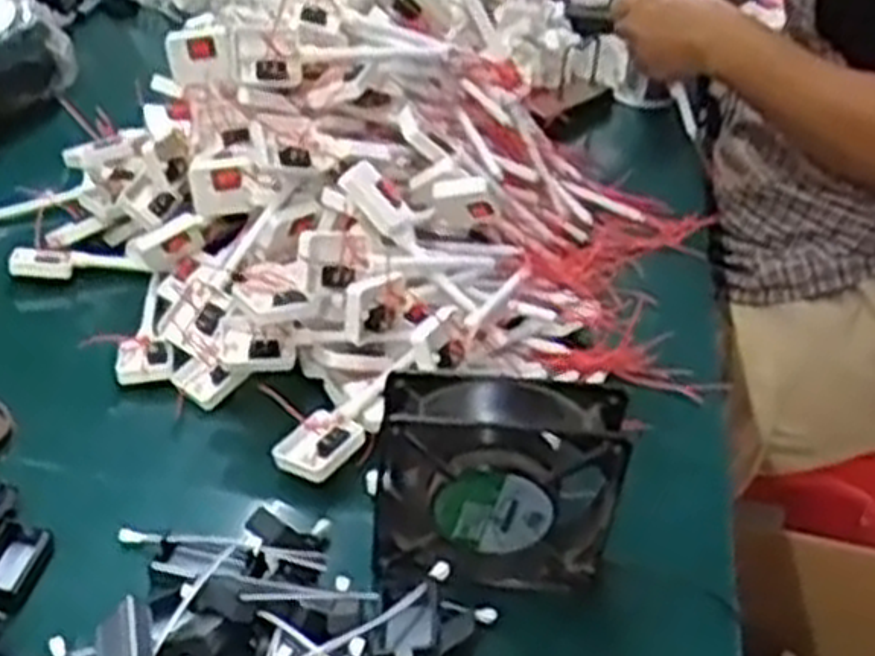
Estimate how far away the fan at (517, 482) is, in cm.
61.3
